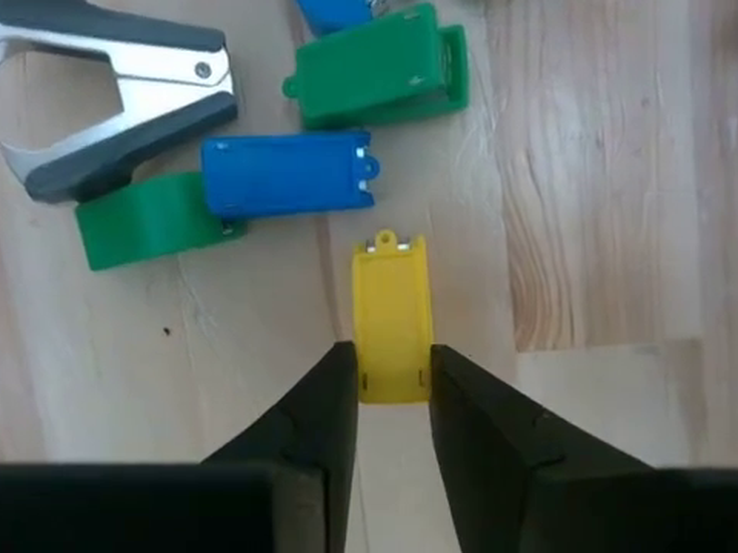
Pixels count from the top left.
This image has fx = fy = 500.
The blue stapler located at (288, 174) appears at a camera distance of 0.11 m.
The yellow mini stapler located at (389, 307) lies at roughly 0.11 m from the camera.
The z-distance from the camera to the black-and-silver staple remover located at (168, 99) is 0.12 m.
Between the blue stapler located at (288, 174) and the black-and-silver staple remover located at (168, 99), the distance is 0.04 m.
